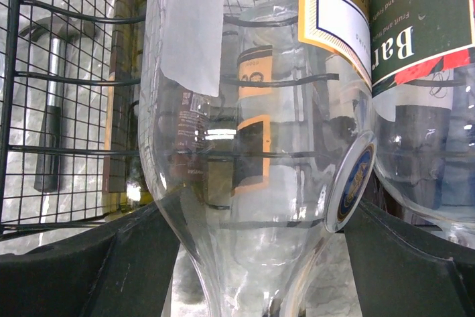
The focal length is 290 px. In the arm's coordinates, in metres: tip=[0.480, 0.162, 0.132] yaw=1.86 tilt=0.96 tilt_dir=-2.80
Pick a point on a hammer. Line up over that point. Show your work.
Hammer: pixel (66, 28)
Spot straight below the gripper: (262, 195)
Gap right in the picture ≈ -0.200 m
Gap up in the picture ≈ 0.153 m
Picture right, in the arm's axes = (cos(yaw), sin(yaw)) = (cos(1.86), sin(1.86)) = (-0.285, 0.958)
Picture up, in the arm's axes = (-sin(yaw), cos(yaw)) = (-0.958, -0.285)
Move = gap right × picture right + gap up × picture up = -0.200 × (-0.285, 0.958) + 0.153 × (-0.958, -0.285) = (-0.090, -0.235) m
Goal = tip + move = (0.480, 0.162) + (-0.090, -0.235) = (0.390, -0.073) m
Distance to move = √((-0.090)² + (-0.235)²) = 0.252 m
Lined up already (within 0.02 m)? 0.252 ≥ 0.02, so no
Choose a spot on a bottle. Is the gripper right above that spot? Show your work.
Bottle: pixel (127, 197)
Spot straight below the gripper: (262, 195)
Gap right in the picture ≈ -0.097 m
Gap up in the picture ≈ -0.003 m
Picture right, in the arm's axes = (cos(yaw), sin(yaw)) = (cos(1.86), sin(1.86)) = (-0.285, 0.958)
Picture up, in the arm's axes = (-sin(yaw), cos(yaw)) = (-0.958, -0.285)
Move = gap right × picture right + gap up × picture up = -0.097 × (-0.285, 0.958) + (-0.003) × (-0.958, -0.285) = (0.031, -0.092) m
Goal = tip + move = (0.480, 0.162) + (0.031, -0.092) = (0.511, 0.070) m
Distance to move = √(0.031² + (-0.092)²) = 0.097 m
Lined up (within 0.02 m)? 0.097 ≥ 0.02, so no
